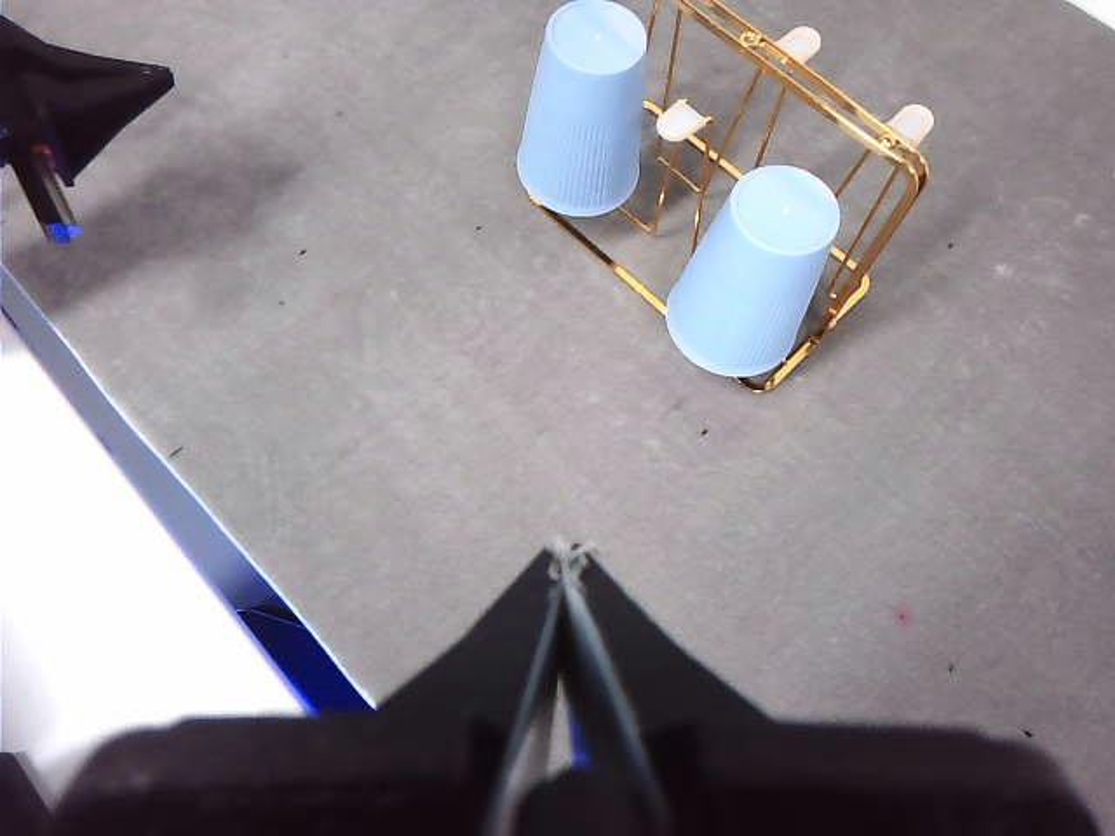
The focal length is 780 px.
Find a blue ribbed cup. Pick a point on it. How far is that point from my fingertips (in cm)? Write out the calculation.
Where the fingertips would meet: pixel (570, 567), depth ≈ 13.4 cm
Blue ribbed cup: pixel (579, 148), depth ≈ 45.7 cm
Forward = object depth − fingertip depth = 45.7 − 13.4 = 32.3 cm
Right of the fingertips ≈ 0.5 cm
Down from the fingertips ≈ -18.1 cm
Distance = √(forward² + right² + down²) = √(32.3² + 0.5² + (-18.1)²) = 37.0 cm
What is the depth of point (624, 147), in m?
0.469
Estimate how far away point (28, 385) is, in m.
0.498
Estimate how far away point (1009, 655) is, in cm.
46.2
